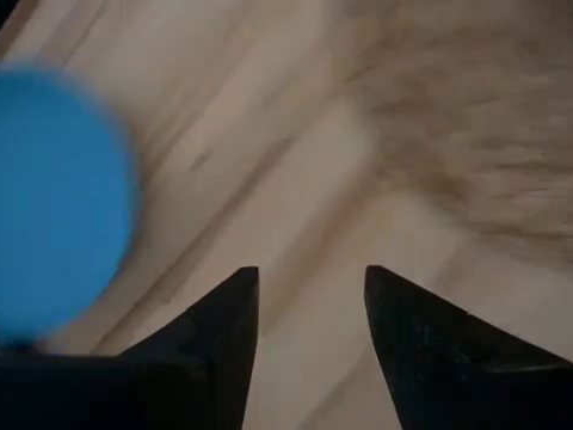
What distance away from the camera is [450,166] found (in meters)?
0.257

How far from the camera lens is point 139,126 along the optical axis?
0.967 ft

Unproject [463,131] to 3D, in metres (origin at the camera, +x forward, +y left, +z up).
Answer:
(0.254, -0.116, 0.054)

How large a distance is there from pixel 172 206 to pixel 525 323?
264mm

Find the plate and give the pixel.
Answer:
[12, 203]

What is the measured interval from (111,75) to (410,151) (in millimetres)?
230

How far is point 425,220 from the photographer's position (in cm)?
26.8

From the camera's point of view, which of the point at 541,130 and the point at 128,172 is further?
the point at 128,172

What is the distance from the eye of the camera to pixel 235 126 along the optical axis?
28.5cm

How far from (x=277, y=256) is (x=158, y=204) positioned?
0.328 ft

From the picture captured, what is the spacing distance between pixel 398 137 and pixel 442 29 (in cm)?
7.5

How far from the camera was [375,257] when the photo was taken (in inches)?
10.79

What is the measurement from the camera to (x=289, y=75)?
10.96 inches

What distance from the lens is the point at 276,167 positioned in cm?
28.2

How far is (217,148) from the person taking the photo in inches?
11.31

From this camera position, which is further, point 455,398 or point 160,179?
point 160,179

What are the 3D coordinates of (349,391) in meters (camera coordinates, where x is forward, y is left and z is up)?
(0.280, -0.045, -0.128)

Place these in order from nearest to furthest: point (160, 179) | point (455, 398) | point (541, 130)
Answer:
point (455, 398), point (541, 130), point (160, 179)
